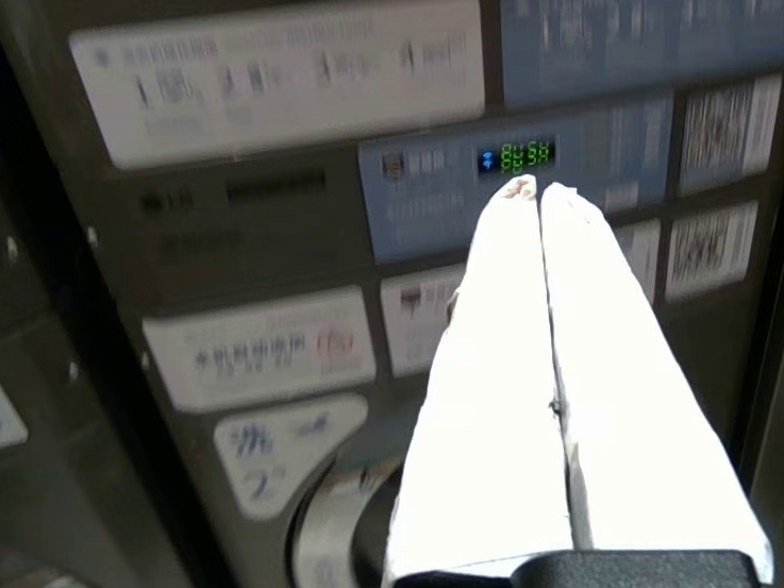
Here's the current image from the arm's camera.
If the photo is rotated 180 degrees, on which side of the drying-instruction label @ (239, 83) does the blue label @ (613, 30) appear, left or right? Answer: Left.
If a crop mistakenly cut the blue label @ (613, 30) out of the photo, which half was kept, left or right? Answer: Left.
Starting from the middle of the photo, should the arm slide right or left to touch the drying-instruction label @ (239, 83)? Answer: Left.
